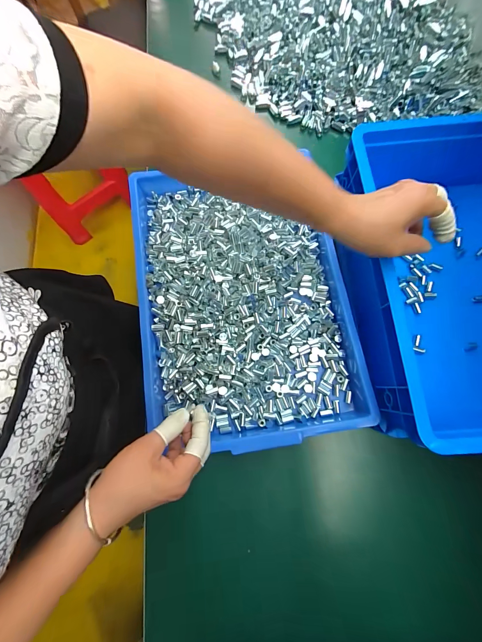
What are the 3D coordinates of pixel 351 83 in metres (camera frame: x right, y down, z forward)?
(0.199, -0.428, 0.483)

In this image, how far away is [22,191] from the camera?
3.704ft

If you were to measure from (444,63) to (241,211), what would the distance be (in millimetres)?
435

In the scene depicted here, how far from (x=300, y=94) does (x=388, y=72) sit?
0.157m

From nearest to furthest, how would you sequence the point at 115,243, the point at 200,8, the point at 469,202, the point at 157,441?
the point at 157,441 → the point at 469,202 → the point at 200,8 → the point at 115,243

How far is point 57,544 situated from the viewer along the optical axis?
22.1cm

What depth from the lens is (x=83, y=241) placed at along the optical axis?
128.7cm

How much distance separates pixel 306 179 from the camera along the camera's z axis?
231 millimetres

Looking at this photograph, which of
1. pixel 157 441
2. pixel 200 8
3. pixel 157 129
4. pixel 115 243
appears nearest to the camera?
pixel 157 129

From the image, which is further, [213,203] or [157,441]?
[213,203]

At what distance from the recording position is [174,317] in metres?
0.381

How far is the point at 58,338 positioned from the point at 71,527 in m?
0.167

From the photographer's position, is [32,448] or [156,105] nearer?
[32,448]

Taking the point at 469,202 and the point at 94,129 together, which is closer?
the point at 94,129

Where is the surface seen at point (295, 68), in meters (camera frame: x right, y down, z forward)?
(0.100, -0.465, 0.495)

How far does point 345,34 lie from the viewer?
1.574ft

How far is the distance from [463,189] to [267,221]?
0.332 m

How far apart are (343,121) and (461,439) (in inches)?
20.92

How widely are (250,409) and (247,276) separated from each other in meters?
0.188

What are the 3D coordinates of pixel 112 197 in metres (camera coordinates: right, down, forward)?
(-0.594, -0.571, 1.251)

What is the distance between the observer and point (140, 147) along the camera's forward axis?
0.216 m

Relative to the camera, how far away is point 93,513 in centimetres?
22.9

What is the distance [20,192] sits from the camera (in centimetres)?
112.9
